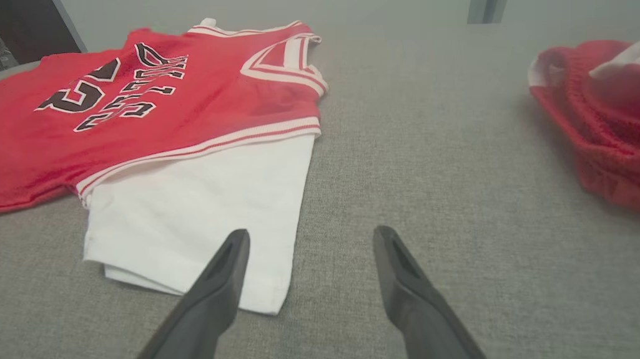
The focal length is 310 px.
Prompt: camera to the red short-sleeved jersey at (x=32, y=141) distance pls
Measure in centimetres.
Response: ~24.8 centimetres

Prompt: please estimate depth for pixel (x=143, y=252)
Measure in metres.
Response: ~0.158 metres

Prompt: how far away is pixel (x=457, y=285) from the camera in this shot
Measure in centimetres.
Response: ~14.0 centimetres

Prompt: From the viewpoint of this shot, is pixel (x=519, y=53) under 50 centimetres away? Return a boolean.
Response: True

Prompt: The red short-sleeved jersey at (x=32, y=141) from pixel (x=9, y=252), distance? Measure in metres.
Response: ~0.114 metres

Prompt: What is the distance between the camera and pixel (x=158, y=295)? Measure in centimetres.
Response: ~15.1 centimetres

